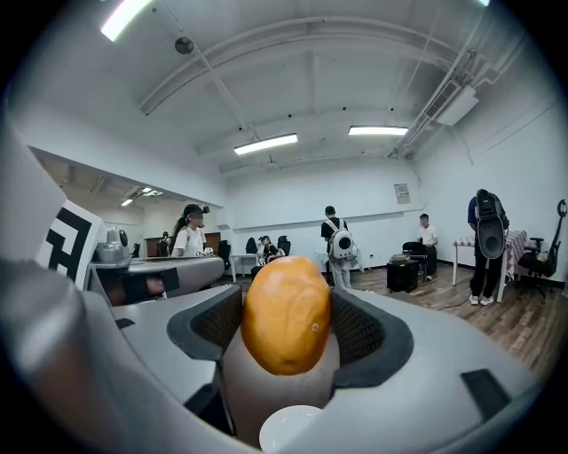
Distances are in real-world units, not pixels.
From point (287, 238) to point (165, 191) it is 3.4 m.
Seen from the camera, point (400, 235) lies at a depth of 3.2 m.
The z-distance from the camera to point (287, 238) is 4.0 m.
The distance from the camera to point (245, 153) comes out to 3.6 m.
